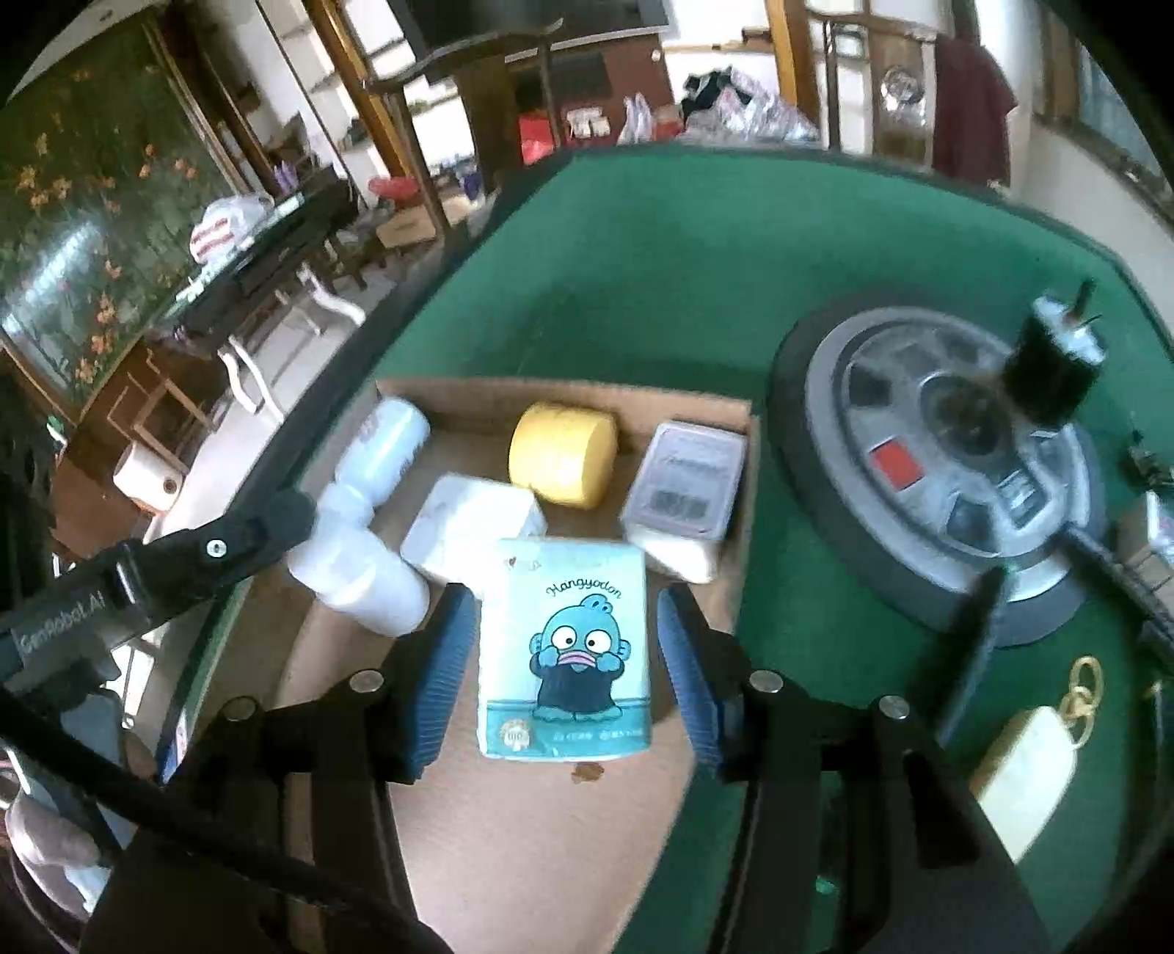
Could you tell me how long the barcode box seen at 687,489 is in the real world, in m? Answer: around 0.054 m
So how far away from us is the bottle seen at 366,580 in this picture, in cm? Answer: Maybe 16.1 cm.
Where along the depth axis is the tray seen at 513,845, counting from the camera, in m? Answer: About 0.126 m from the camera.
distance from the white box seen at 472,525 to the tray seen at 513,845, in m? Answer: Approximately 0.128 m.
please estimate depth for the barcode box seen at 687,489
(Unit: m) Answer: That's 0.151 m.
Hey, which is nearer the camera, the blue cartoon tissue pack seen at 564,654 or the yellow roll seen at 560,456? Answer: The closer one is the blue cartoon tissue pack.
